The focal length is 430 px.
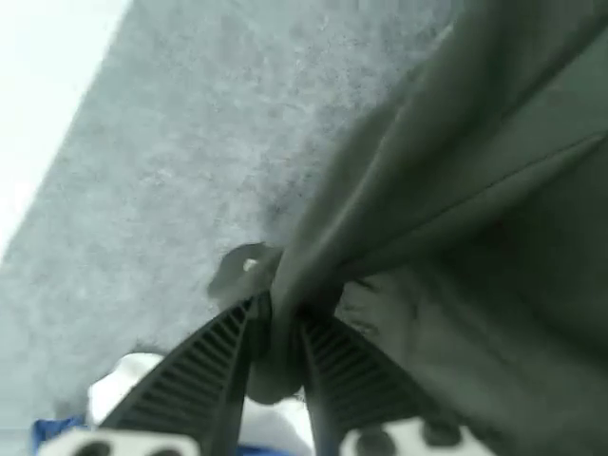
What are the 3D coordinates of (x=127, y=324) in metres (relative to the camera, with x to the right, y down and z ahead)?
(-0.110, 0.059, 0.271)

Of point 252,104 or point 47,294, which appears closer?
point 252,104

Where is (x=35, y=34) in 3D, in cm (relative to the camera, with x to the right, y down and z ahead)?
(-15.8, -11.6, 25.4)

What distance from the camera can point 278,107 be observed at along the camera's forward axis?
0.228 metres

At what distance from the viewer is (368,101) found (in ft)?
0.678

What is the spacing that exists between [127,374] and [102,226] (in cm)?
9.6

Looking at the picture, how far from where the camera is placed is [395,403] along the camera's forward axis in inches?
3.31

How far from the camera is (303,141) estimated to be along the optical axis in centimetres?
22.1

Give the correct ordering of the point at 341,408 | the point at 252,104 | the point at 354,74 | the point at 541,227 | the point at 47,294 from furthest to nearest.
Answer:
the point at 47,294 > the point at 252,104 > the point at 354,74 > the point at 541,227 > the point at 341,408

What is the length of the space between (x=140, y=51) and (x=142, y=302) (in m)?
0.157

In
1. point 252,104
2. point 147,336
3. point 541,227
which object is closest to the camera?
point 541,227

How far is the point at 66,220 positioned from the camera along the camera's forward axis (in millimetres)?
298

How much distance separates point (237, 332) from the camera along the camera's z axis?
0.365 ft

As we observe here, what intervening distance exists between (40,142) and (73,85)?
4.7 cm

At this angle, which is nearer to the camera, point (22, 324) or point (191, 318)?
point (191, 318)

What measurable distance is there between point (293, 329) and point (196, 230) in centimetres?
14.4

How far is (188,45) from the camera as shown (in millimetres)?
254

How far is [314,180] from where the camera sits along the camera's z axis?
21.8 cm

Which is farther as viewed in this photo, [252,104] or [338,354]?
[252,104]

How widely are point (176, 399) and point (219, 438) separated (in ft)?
0.039

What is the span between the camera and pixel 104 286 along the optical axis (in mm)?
280

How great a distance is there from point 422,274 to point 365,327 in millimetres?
34

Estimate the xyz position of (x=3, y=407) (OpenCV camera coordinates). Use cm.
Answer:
(-22.6, 13.4, 32.3)
